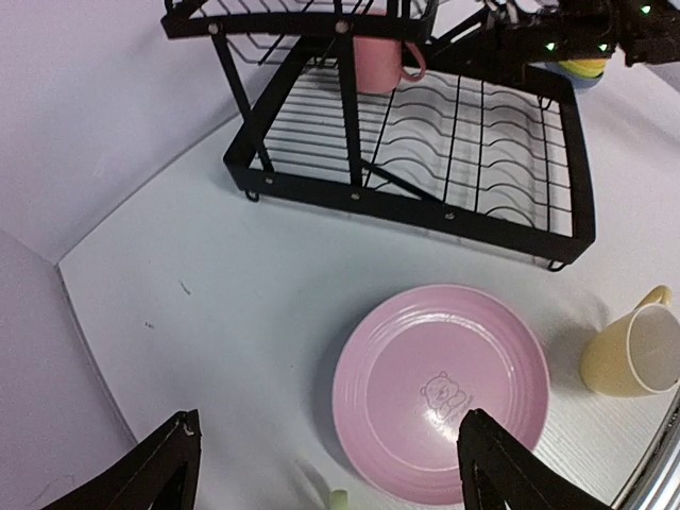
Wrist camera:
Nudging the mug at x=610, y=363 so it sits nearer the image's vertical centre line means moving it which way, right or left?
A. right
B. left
B.

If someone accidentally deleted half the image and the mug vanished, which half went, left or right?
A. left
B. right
B.

